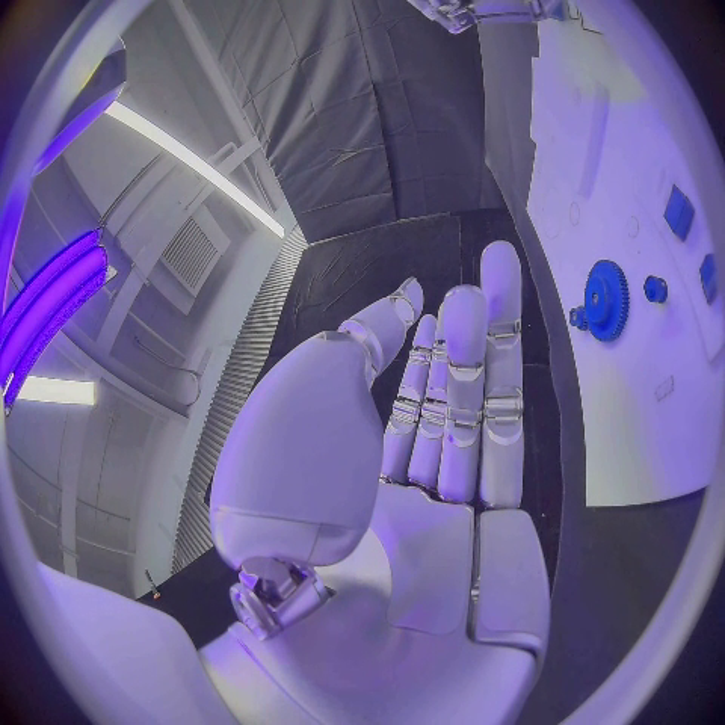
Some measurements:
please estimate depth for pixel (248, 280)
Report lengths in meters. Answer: Depth: 1.82 meters.
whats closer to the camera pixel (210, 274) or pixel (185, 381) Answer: Pixel (185, 381) is closer.
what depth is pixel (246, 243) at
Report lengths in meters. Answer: Roughly 1.89 meters from the viewpoint.
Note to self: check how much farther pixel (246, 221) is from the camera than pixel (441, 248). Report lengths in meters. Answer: That's about 0.90 meters.
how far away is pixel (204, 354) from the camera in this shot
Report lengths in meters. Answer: Around 1.51 meters.
